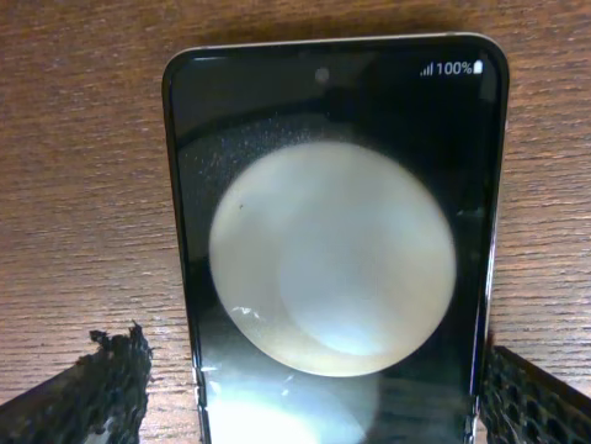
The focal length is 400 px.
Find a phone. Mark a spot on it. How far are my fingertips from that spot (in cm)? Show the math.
Where the fingertips would meet: at (316, 364), depth: about 9.5 cm
Phone: at (335, 135), depth: about 8.4 cm
Forward = object depth - fingertip depth = 8.4 - 9.5 = -1.1 cm
Right of the fingertips: about 0.4 cm
Down from the fingertips: about -5.2 cm
Straight-line distance = sqrt(forward^2 + right^2 + down^2) = sqrt((-1.1)^2 + 0.4^2 + (-5.2)^2) = 5.3 cm
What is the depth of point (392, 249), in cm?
8.7
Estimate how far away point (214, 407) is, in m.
0.107
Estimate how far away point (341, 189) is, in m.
0.086
